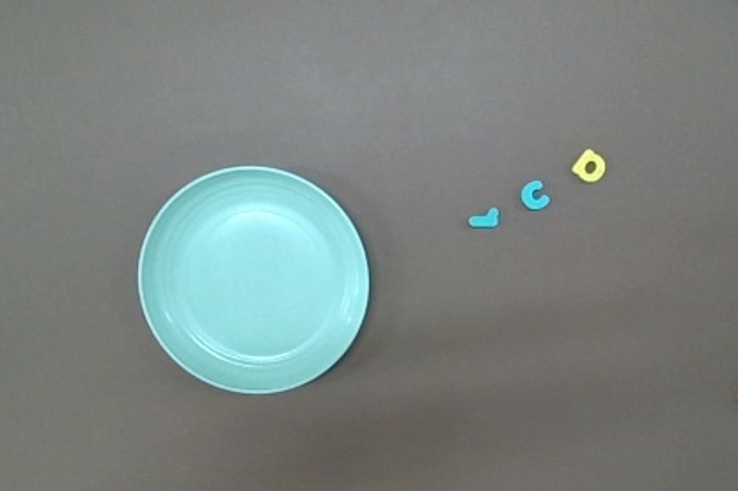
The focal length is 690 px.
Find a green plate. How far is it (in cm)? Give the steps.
Position in the image: (254, 279)
Endpoints: (137, 280), (369, 280)
Apparent size = 369 - 137 = 232 px
Physical size: about 20.1 cm
Distance from the camera = focal length * physical size / apparent size = 690 * 20.1 / 232 = 59.8 cm
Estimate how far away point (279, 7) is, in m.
0.583
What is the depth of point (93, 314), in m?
0.615
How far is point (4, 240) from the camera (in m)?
0.604
